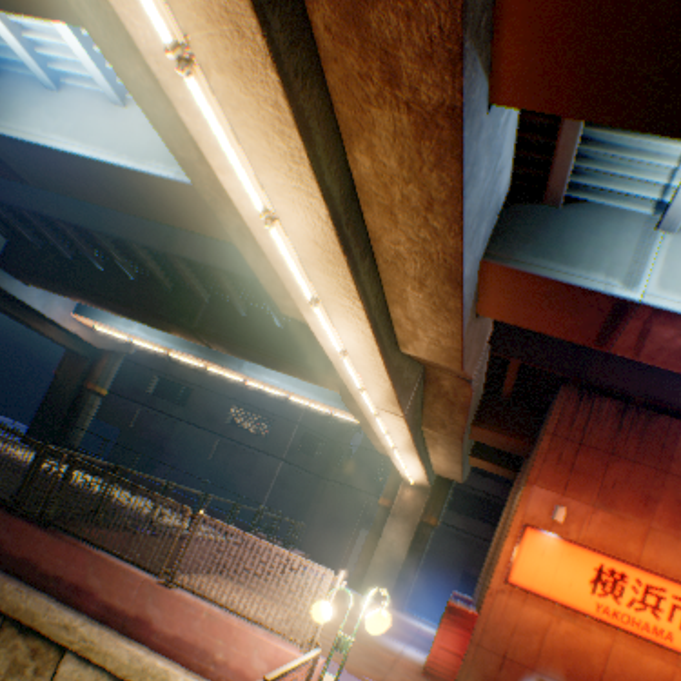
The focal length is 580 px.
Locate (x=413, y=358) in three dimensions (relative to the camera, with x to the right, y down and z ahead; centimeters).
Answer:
(178, 51, 1438)

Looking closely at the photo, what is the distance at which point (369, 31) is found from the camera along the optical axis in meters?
5.46

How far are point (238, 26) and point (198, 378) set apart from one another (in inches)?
1702

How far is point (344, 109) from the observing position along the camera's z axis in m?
6.50

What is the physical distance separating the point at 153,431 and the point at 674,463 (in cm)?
3931

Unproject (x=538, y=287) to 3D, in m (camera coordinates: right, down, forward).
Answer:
(3.27, -0.81, 9.84)

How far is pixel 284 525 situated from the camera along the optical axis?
4262cm

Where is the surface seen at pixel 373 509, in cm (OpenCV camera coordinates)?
(234, 1223, 4046)

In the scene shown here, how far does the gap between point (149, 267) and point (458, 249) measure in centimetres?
1744

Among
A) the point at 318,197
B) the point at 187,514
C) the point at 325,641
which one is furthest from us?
the point at 325,641

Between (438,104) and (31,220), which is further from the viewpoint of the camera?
(31,220)

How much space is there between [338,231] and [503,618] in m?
11.7

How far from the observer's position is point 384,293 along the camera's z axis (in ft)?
34.1

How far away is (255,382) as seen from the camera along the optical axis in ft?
95.1

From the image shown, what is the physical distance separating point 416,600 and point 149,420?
2507 cm

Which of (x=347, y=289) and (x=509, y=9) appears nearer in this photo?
(x=509, y=9)

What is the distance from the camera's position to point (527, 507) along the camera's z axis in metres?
15.2

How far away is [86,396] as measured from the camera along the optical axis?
116ft

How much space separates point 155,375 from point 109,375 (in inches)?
441

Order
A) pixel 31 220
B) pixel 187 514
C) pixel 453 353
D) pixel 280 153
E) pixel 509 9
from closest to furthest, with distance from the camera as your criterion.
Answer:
pixel 509 9 < pixel 280 153 < pixel 187 514 < pixel 453 353 < pixel 31 220

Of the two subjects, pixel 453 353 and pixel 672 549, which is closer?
pixel 453 353

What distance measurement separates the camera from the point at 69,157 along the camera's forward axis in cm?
1276

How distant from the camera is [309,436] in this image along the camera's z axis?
146ft
